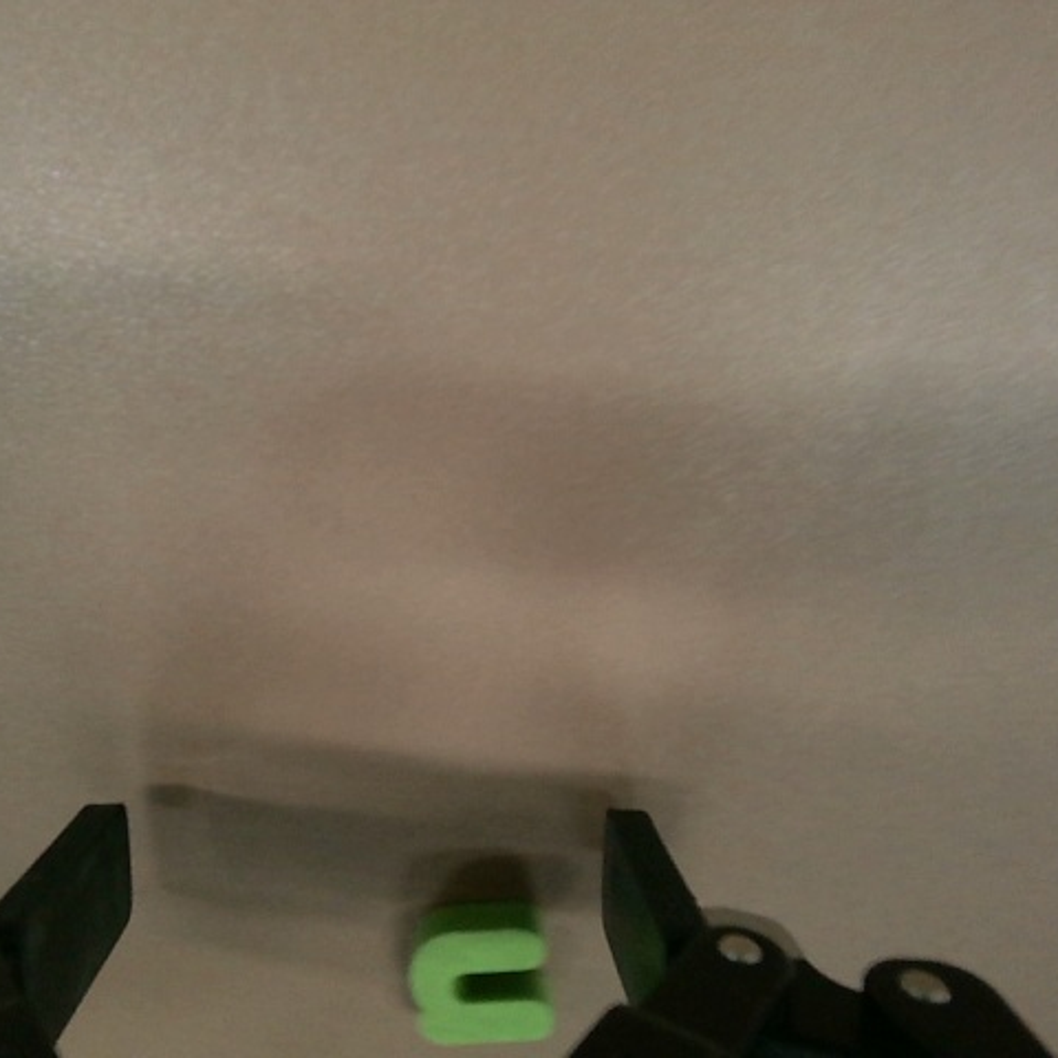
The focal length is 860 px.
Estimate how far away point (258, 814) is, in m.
0.15
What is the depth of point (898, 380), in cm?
13.1
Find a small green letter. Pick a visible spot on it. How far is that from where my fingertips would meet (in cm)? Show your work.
Where the fingertips would meet: at (365, 861), depth ≈ 16.4 cm
Small green letter: at (472, 975), depth ≈ 15.6 cm
Forward = object depth − fingertip depth = 15.6 − 16.4 = -0.8 cm
Right of the fingertips ≈ 2.0 cm
Down from the fingertips ≈ 1.8 cm
Straight-line distance = √(forward² + right² + down²) = √((-0.8)² + 2.0² + 1.8²) = 2.8 cm
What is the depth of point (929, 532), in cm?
13.6
